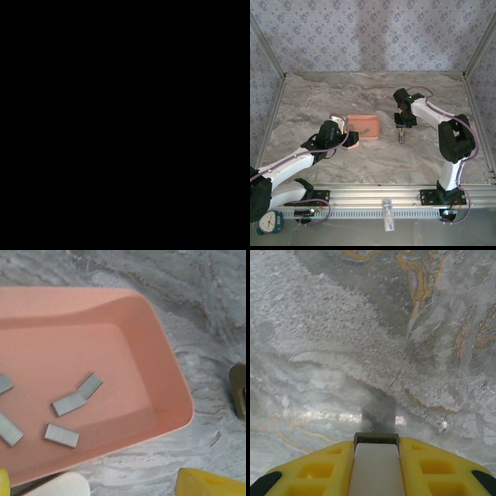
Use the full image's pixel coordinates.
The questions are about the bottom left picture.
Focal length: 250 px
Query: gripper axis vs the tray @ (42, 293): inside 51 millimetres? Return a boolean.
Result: False
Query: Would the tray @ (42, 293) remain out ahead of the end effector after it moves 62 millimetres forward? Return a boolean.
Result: True
